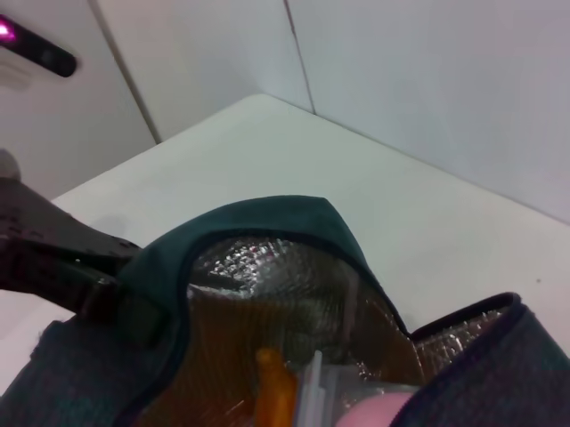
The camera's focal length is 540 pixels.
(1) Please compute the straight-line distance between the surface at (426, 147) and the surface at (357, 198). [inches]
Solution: 3.4
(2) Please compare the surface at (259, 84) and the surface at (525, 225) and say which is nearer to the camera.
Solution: surface at (525, 225)
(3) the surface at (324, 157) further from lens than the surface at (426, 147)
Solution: Yes
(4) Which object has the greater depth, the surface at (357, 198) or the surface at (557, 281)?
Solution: surface at (357, 198)
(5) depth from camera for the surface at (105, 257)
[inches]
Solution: 10.7
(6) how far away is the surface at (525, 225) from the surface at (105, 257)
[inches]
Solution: 14.0
